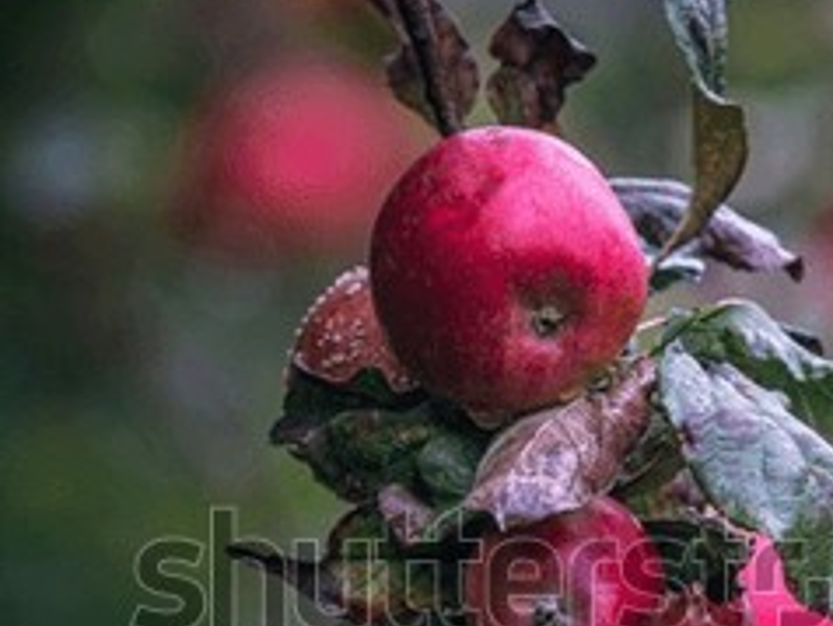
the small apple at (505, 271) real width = 2.5 in
